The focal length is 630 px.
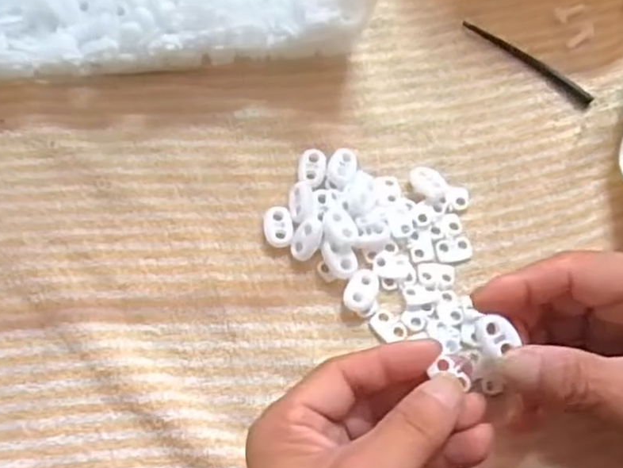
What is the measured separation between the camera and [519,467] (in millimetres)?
303

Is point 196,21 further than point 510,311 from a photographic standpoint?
Yes

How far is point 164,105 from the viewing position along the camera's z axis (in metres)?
0.353

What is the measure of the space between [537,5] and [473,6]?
3.8 cm

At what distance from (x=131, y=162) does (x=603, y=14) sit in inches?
11.56

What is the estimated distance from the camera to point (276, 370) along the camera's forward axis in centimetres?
31.3

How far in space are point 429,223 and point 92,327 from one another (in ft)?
0.600

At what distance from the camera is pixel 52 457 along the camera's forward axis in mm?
292

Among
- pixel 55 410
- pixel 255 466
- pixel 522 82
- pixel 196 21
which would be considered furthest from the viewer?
pixel 522 82

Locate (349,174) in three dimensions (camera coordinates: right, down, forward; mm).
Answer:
(20, -32, 339)

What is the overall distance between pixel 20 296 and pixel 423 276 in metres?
0.208

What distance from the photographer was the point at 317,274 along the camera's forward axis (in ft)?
1.079

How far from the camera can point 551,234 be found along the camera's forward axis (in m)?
0.346

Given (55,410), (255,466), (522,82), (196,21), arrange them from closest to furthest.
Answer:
(255,466), (55,410), (196,21), (522,82)

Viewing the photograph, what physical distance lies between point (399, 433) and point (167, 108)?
218 mm

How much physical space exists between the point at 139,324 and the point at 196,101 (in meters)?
0.129

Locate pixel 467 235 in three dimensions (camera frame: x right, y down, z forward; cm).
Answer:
(8.3, 0.1, 34.2)

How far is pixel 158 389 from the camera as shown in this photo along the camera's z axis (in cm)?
30.1

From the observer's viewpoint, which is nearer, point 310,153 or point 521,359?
point 521,359

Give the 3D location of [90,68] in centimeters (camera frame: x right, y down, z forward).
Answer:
(-12.1, -9.1, 33.8)

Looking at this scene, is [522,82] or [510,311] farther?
[522,82]

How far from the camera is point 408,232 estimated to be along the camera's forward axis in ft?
1.104

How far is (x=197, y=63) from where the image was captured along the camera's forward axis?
0.343m
